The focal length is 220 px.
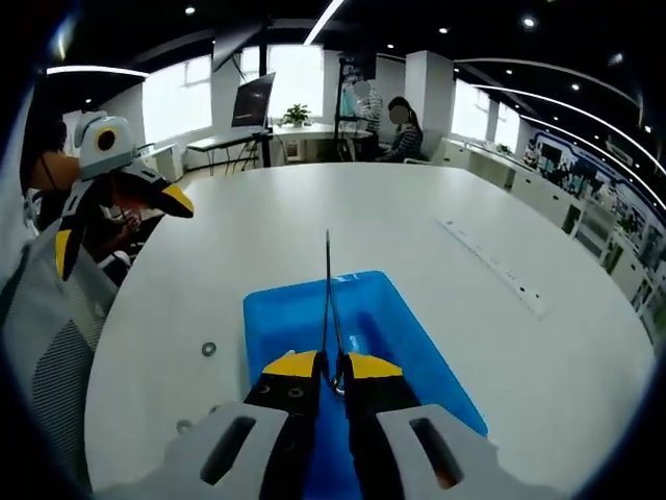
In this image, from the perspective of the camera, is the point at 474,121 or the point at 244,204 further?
the point at 474,121

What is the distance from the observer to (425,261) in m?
0.294

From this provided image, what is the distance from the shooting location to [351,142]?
2.123 m

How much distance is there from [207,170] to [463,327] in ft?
15.438

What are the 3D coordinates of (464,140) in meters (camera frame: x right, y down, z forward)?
(3.176, -2.784, 4.138)

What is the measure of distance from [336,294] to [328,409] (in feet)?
0.325

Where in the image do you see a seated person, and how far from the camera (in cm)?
[401,130], 188.4 cm

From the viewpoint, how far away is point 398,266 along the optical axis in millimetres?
285

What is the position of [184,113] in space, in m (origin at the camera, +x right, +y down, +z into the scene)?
(-3.025, -2.863, 2.981)

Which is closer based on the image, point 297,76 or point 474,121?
point 297,76

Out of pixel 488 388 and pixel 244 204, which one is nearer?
pixel 488 388

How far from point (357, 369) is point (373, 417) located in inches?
1.32

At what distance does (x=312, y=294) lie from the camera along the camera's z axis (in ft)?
0.596

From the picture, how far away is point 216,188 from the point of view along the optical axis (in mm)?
532

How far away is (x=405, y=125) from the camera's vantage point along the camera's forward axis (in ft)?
5.972

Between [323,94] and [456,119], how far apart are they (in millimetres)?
3060

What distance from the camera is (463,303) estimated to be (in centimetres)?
22.8

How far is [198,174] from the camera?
3.438m
